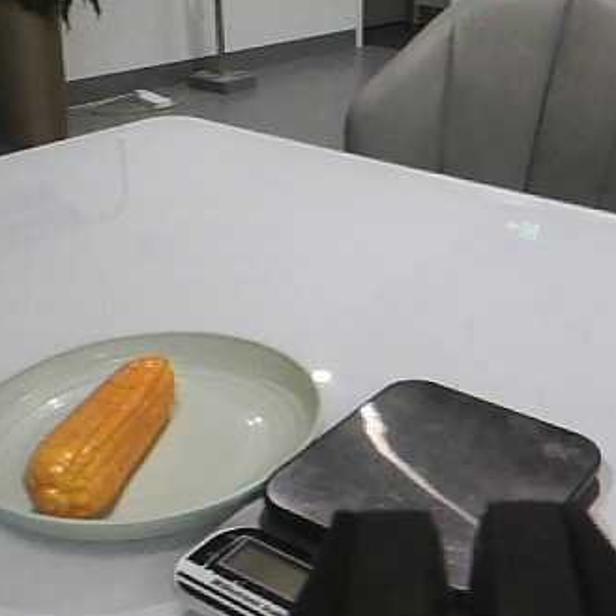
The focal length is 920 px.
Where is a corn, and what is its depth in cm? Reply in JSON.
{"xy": [92, 452], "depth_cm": 46.6}
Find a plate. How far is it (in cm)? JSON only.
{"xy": [246, 409], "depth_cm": 57.1}
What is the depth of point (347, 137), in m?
1.26
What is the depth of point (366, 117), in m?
1.24
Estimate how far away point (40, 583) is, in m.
0.45
